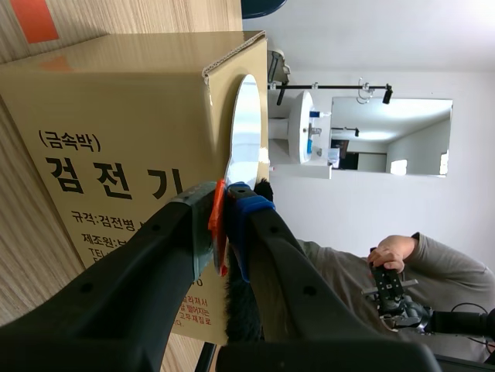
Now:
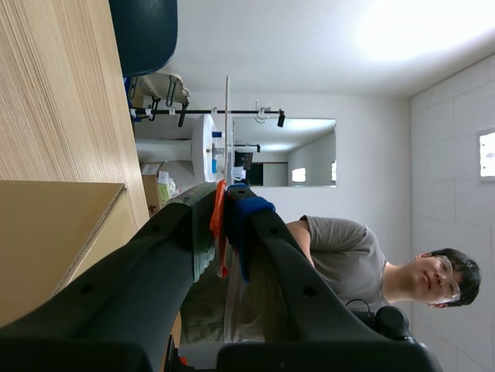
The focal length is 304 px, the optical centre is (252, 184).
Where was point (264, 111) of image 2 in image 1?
[368, 86]
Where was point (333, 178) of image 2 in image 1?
[442, 172]
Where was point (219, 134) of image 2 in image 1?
[317, 114]
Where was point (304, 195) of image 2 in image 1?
[405, 184]
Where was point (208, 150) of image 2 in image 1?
[304, 130]
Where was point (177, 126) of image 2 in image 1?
[276, 104]
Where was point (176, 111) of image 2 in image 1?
[277, 87]
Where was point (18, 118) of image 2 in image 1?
[164, 11]
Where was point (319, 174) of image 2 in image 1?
[425, 166]
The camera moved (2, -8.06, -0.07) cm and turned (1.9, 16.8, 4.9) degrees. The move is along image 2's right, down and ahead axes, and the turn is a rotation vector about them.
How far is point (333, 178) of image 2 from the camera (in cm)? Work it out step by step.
In image 1: (442, 172)
Lens distortion: small
Without the rotation = (442, 172) rotated by (-1.9, -16.8, -4.9) degrees = (334, 172)
Shift in y = 172 - 178 = -6 px, too small to triangulate
Depth ≈ 251.1 cm
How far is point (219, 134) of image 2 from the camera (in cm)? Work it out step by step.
In image 1: (317, 114)
Lens distortion: small
Without the rotation = (317, 114) rotated by (-1.9, -16.8, -4.9) degrees = (221, 124)
Shift in y = 124 - 134 = -10 px
Pixels from centre = 124 - 184 = -60 px
Depth = (focal length × move down - pixels from centre × move ahead) / shift = (304 × (-8.06) - (-60) × (-0.07)) / (-10) = (-2450.24 - 4.2) / (-10) = -2454.44 / (-10) = 245.4 cm
